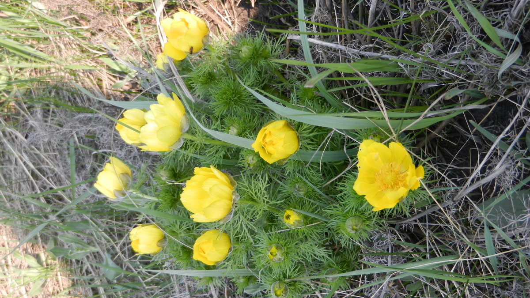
Comparing how far the green stem at (204, 140) and the yellow flower at (385, 174) are from the camera, the nearer is the yellow flower.
Relative to the camera, the clump of green foliage sits at a depth of 15.2 inches.
The distance from the camera to the green grass blade at (209, 272) is 16.2 inches.
Taking the point at (208, 193) as the reference, the flower cluster at (266, 174) is farther away by 2.1 inches.
The point at (181, 132) is at a depth of 14.5 inches.
